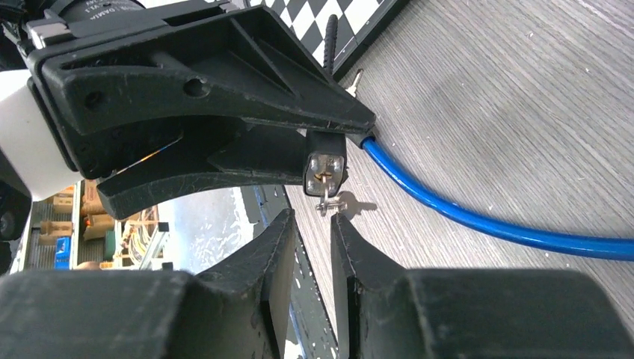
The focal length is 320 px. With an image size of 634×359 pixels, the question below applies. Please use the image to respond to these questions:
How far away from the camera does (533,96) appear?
8.50 inches

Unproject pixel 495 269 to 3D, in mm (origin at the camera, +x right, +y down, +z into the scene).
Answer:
(19, 10, 35)

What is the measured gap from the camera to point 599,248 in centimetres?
17.7

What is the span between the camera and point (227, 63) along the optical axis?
146mm

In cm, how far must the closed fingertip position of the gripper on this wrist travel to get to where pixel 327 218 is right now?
22.3

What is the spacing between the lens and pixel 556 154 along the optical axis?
0.667ft

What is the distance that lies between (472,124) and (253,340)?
0.778ft

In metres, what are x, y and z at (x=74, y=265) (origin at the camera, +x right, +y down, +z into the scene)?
(-2.481, 0.859, 3.247)

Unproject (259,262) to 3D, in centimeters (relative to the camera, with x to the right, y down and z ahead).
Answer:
(-1.6, 2.2, 8.5)

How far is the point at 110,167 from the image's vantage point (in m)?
0.144

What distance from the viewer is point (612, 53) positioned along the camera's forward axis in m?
0.186

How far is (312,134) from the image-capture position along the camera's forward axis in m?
0.148

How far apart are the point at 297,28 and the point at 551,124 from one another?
1.016ft

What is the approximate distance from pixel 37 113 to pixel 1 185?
3.5 cm

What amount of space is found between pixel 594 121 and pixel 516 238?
83mm

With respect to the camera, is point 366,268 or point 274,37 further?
point 274,37

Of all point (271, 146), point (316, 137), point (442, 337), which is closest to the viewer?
point (442, 337)

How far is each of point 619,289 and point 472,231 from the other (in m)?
0.085

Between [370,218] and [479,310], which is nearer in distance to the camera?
[479,310]

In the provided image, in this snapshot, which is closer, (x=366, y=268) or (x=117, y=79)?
(x=366, y=268)

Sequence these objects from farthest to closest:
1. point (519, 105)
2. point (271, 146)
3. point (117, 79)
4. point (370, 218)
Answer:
point (370, 218) → point (519, 105) → point (271, 146) → point (117, 79)

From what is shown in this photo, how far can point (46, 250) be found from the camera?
3.232 m

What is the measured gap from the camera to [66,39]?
4.18 inches

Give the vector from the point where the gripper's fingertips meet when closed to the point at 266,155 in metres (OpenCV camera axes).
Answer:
(-0.025, -0.030, 0.024)

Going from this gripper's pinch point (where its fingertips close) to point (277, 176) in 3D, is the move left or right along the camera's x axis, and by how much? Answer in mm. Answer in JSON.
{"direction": "left", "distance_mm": 19}

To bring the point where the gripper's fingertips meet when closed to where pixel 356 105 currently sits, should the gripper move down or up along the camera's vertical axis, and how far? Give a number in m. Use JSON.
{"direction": "up", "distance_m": 0.052}

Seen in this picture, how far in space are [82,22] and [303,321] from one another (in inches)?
14.30
